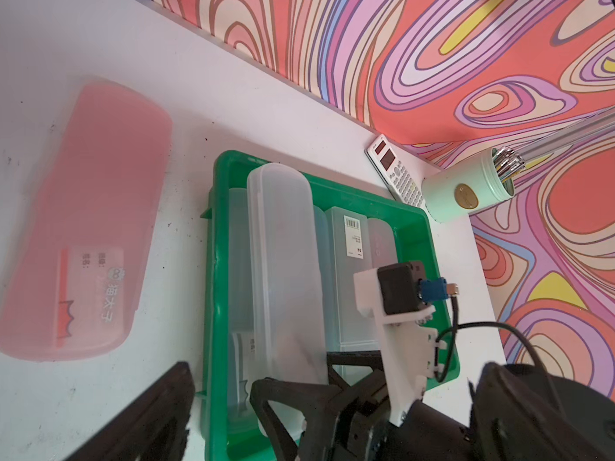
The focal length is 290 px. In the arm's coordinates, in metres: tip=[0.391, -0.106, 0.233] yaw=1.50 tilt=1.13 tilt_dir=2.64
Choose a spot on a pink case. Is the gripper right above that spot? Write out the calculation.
Pink case: at (70, 303)
Going straight down, the gripper lands at: (153, 381)
Error right in the image ≈ -0.068 m
Error up in the image ≈ 0.045 m
Image right, in the arm's axes = (cos(yaw), sin(yaw)) = (cos(1.50), sin(1.50)) = (0.071, 0.997)
Image up, in the arm's axes = (-sin(yaw), cos(yaw)) = (-0.997, 0.071)
Move = error right × image right + error up × image up = -0.068 × (0.071, 0.997) + 0.045 × (-0.997, 0.071) = (-0.050, -0.065) m
New position = tip + move = (0.391, -0.106) + (-0.050, -0.065) = (0.341, -0.171) m
Distance to move = √((-0.050)² + (-0.065)²) = 0.082 m
Lined up (within 0.02 m)? 0.082 ≥ 0.02, so no
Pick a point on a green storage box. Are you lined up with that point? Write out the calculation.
Green storage box: at (237, 453)
Going straight down, the gripper lands at: (153, 381)
Error right in the image ≈ 0.056 m
Error up in the image ≈ -0.044 m
Image right, in the arm's axes = (cos(yaw), sin(yaw)) = (cos(1.50), sin(1.50)) = (0.071, 0.997)
Image up, in the arm's axes = (-sin(yaw), cos(yaw)) = (-0.997, 0.071)
Move = error right × image right + error up × image up = 0.056 × (0.071, 0.997) + (-0.044) × (-0.997, 0.071) = (0.048, 0.053) m
New position = tip + move = (0.391, -0.106) + (0.048, 0.053) = (0.439, -0.053) m
Distance to move = √(0.048² + 0.053²) = 0.072 m
Lined up (within 0.02 m)? 0.072 ≥ 0.02, so no
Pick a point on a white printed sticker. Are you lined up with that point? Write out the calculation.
White printed sticker: at (351, 223)
Going straight down, the gripper lands at: (153, 381)
Error right in the image ≈ 0.199 m
Error up in the image ≈ 0.186 m
Image right, in the arm's axes = (cos(yaw), sin(yaw)) = (cos(1.50), sin(1.50)) = (0.071, 0.997)
Image up, in the arm's axes = (-sin(yaw), cos(yaw)) = (-0.997, 0.071)
Move = error right × image right + error up × image up = 0.199 × (0.071, 0.997) + 0.186 × (-0.997, 0.071) = (-0.171, 0.212) m
New position = tip + move = (0.391, -0.106) + (-0.171, 0.212) = (0.220, 0.106) m
Distance to move = √((-0.171)² + 0.212²) = 0.272 m
Lined up (within 0.02 m)? 0.272 ≥ 0.02, so no
